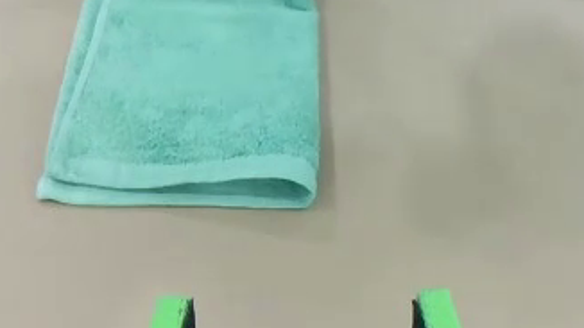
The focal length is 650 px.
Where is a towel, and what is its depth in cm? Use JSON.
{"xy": [188, 95], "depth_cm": 43.4}
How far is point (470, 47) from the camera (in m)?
0.498
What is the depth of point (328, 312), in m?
0.352
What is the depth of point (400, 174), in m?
0.415
